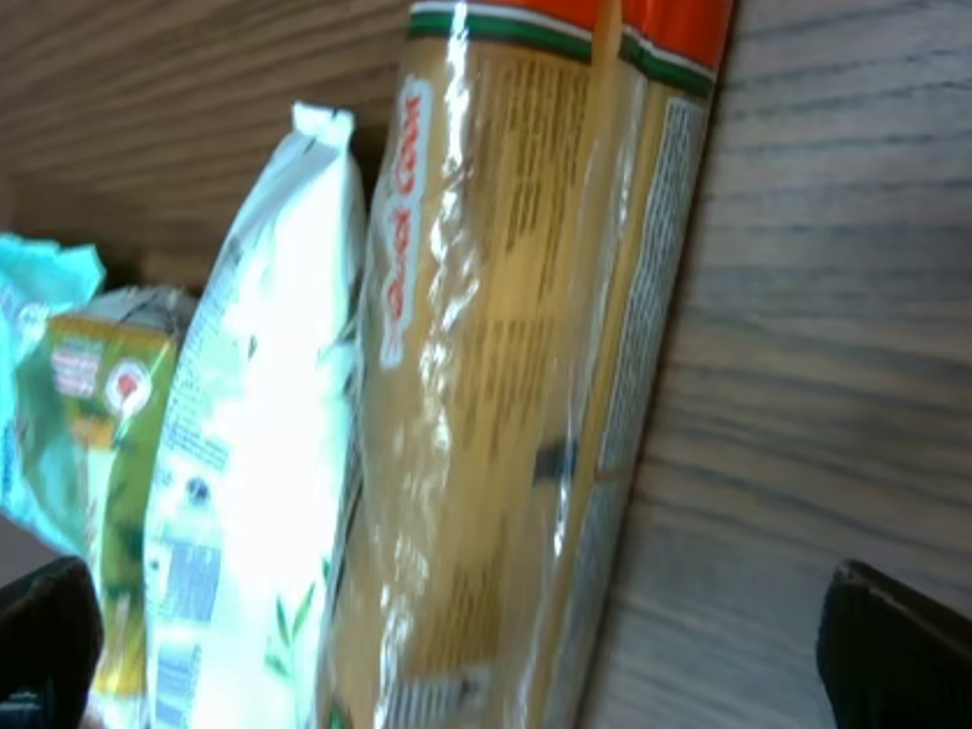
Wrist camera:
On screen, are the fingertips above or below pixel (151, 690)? The fingertips appear above pixel (151, 690) in the photo.
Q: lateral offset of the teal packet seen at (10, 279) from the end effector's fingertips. I'd say 15 centimeters left.
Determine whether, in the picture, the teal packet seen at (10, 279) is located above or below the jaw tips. The teal packet seen at (10, 279) appears above the jaw tips in the picture.
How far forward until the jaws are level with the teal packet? 16 centimeters more.
